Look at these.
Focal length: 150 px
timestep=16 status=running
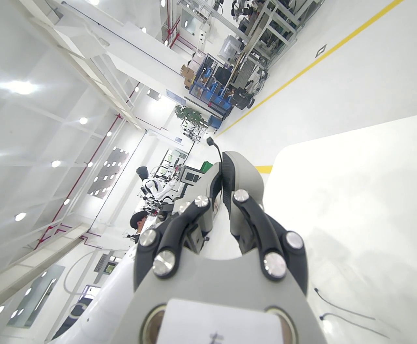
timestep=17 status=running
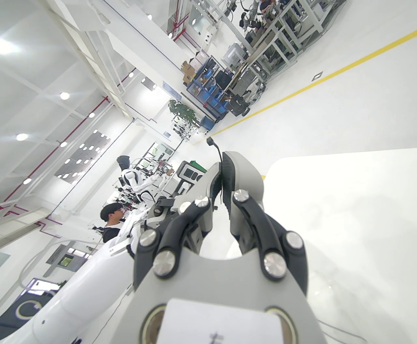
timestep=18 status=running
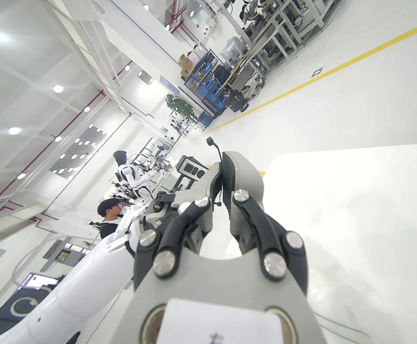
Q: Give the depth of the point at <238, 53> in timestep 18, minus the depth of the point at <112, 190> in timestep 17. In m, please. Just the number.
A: -2.02
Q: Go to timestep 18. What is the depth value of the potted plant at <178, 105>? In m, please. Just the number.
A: 5.39
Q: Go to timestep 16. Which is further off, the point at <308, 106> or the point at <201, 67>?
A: point at <201, 67>
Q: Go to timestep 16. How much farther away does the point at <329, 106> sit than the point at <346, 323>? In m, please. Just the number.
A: 1.14
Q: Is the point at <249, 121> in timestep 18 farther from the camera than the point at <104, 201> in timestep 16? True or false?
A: false
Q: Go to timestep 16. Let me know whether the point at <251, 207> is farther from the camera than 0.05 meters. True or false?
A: true
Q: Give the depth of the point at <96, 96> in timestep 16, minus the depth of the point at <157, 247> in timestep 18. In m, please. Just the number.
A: 5.07
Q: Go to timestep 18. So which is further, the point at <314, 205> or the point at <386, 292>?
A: point at <314, 205>
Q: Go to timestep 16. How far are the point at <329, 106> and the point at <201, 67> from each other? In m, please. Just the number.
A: 4.24
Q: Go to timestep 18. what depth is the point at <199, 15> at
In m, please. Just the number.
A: 5.22
